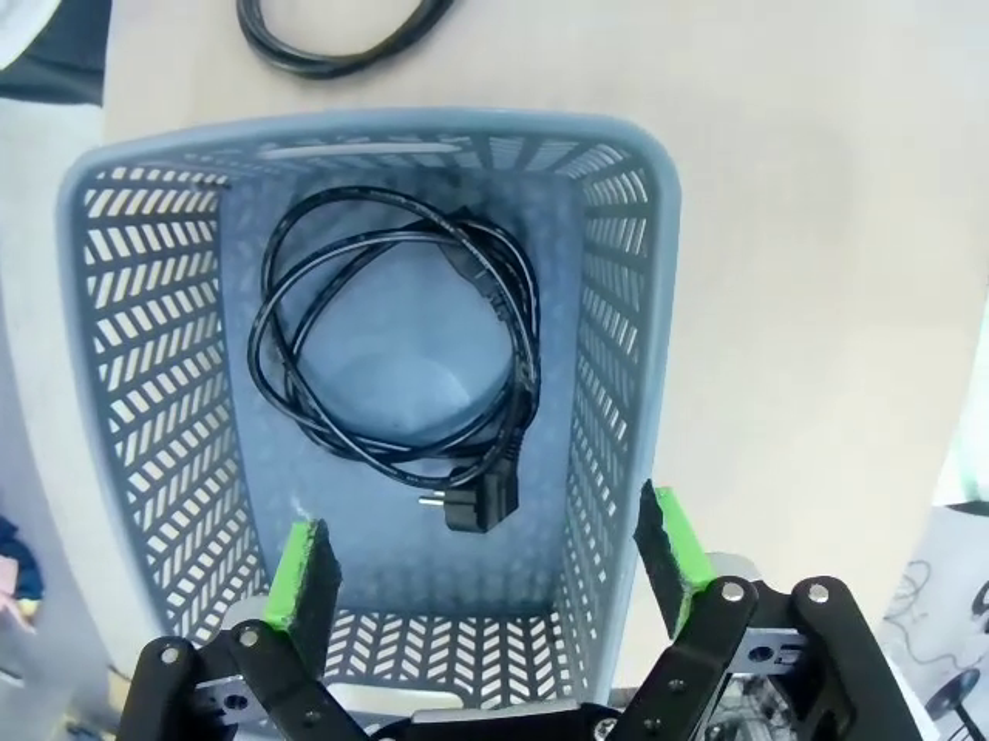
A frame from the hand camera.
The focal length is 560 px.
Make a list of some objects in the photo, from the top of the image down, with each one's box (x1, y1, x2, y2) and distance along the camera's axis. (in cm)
black power cable: [236, 0, 453, 80]; 24.6 cm
blue plastic basket: [60, 110, 680, 707]; 23.0 cm
black power cable: [247, 187, 541, 499]; 30.7 cm

